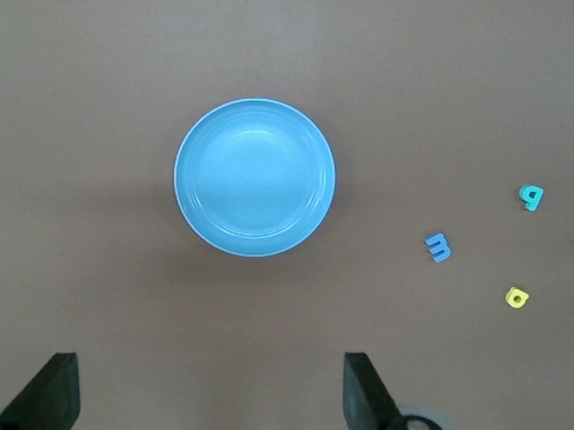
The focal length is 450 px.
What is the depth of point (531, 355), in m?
0.629
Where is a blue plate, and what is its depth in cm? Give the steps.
Pixel: (253, 163)
Edges: (174, 177), (334, 177)
Size in the image = 334 - 174 = 160 px
Physical size: about 19.6 cm
Depth = focal length * physical size / size in the image = 450 * 19.6 / 160 = 55.1 cm
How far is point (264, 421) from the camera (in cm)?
64.6
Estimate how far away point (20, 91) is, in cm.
55.3
